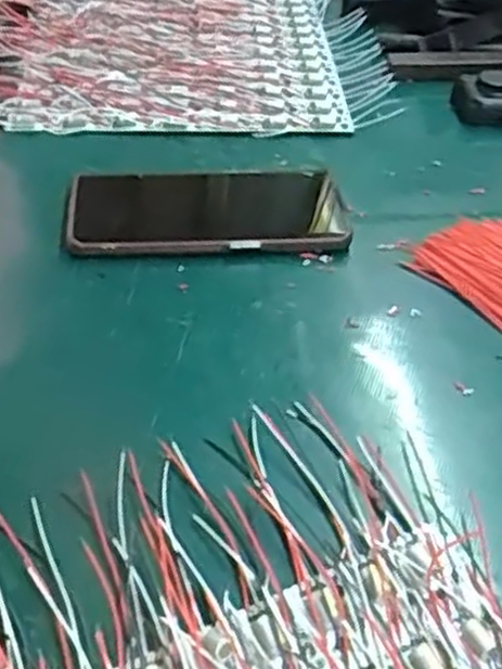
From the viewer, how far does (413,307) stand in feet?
1.465

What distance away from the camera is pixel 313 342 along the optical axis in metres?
0.429

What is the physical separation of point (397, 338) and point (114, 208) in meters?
0.185

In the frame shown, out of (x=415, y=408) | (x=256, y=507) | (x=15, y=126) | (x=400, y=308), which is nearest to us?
(x=256, y=507)

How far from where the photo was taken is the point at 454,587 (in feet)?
1.047

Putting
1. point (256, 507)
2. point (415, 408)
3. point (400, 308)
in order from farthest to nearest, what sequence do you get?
point (400, 308) → point (415, 408) → point (256, 507)

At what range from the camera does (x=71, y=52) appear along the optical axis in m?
0.621

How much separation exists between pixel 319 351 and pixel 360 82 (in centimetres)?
28.3

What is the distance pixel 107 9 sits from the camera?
71.6 centimetres

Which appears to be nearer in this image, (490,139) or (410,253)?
(410,253)

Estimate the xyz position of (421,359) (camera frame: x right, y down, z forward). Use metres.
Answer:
(0.087, 0.012, 0.421)

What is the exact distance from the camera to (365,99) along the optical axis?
60.2 cm

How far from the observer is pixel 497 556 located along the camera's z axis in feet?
1.100

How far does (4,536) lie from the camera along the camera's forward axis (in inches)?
13.24

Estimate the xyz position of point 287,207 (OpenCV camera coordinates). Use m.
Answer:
(0.022, -0.077, 0.493)

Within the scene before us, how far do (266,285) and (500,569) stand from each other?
7.83 inches

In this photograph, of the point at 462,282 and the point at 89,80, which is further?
the point at 89,80

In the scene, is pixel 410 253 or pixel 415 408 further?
pixel 410 253

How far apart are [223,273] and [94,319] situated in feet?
0.252

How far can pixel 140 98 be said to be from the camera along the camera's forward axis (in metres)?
0.590

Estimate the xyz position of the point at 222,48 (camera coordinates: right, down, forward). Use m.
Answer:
(-0.023, -0.231, 0.650)

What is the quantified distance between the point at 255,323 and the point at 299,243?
0.208 ft

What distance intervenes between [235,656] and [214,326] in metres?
0.182
